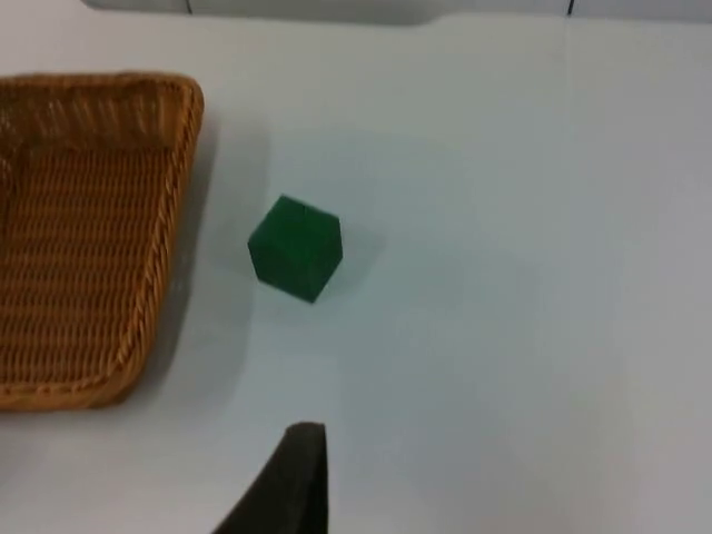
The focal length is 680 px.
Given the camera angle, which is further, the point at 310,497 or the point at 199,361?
the point at 199,361

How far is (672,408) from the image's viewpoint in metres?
0.44

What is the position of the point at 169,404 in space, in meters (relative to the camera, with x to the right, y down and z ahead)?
(-0.126, 0.081, 0.465)

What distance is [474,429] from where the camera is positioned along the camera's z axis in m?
0.44

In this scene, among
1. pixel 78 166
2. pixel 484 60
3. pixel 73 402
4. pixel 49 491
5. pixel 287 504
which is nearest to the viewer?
pixel 287 504

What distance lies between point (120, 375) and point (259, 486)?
0.34 meters

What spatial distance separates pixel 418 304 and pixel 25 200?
1.099ft

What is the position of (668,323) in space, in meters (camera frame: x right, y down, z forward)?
(0.220, 0.026, 0.480)

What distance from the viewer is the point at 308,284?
0.48m

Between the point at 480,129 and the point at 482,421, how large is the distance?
0.27m

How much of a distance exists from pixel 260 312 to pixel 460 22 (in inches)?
14.86

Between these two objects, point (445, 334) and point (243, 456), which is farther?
point (445, 334)

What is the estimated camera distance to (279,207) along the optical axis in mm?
493

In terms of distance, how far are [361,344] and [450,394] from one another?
0.07m

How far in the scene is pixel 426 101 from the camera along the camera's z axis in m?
0.62

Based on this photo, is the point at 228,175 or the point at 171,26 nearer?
the point at 228,175

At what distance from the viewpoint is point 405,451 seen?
438 millimetres

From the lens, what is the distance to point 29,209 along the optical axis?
556 mm

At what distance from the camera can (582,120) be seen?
1.956ft

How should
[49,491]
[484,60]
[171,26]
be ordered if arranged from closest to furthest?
[49,491]
[484,60]
[171,26]

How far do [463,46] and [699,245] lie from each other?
0.962ft

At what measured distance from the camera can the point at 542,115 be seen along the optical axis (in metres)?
0.60

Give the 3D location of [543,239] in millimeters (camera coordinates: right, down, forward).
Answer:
(146, -36, 527)
